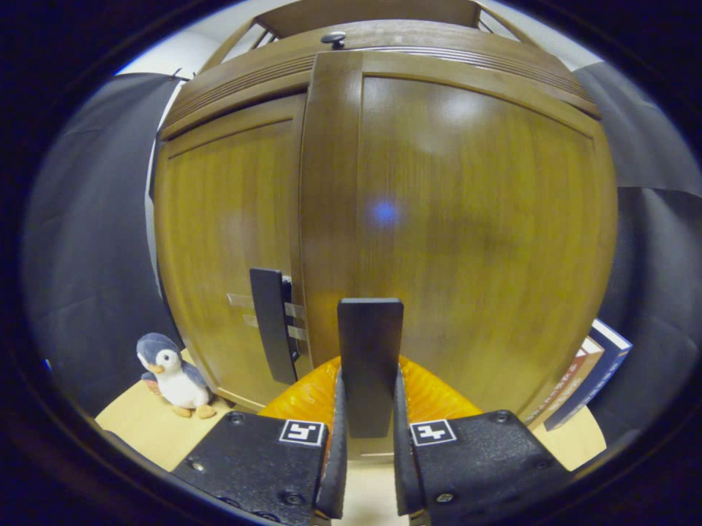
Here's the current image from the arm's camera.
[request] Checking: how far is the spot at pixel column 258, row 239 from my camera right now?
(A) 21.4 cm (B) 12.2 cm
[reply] (A) 21.4 cm
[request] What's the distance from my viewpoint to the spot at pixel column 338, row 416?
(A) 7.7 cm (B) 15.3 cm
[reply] (A) 7.7 cm
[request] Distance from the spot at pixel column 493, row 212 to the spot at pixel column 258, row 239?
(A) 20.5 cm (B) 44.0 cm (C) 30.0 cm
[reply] (A) 20.5 cm
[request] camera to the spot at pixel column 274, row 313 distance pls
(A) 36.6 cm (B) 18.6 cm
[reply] (B) 18.6 cm
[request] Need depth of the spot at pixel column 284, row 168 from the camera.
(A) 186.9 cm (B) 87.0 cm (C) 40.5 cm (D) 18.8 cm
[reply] (D) 18.8 cm
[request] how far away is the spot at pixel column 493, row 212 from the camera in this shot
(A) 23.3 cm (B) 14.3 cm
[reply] (B) 14.3 cm
